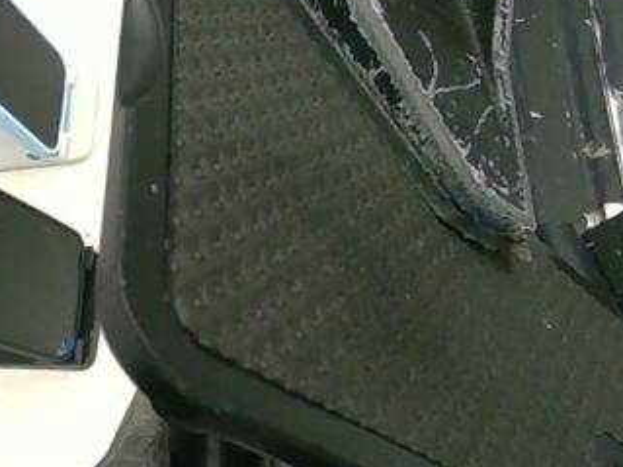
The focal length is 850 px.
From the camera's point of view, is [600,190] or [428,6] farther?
[600,190]

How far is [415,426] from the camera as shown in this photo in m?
0.076

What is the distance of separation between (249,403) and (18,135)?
448 millimetres

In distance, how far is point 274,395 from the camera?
6.7 centimetres

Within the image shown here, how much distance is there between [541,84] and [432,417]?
43.0 centimetres

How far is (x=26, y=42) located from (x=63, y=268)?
138mm

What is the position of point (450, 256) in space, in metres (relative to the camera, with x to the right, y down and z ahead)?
(0.015, 0.003, 0.098)

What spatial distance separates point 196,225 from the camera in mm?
70

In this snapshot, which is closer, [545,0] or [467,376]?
[467,376]

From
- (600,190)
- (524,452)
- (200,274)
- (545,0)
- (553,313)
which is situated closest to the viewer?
(200,274)

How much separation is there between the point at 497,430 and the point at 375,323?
18mm

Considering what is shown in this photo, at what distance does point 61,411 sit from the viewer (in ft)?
1.485

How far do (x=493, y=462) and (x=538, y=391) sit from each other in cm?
1.7

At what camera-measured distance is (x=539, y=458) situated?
0.089 metres

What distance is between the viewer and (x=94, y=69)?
545mm

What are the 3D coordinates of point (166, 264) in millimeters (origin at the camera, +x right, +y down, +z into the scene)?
(-12, 3, 66)

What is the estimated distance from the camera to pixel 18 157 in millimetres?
516

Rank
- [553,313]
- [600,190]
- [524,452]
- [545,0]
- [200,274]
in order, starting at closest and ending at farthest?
[200,274], [524,452], [553,313], [600,190], [545,0]

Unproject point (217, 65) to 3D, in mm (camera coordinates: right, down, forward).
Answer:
(-9, -16, 84)

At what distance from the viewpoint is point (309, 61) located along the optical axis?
0.098 meters

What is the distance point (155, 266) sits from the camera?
6.5 cm
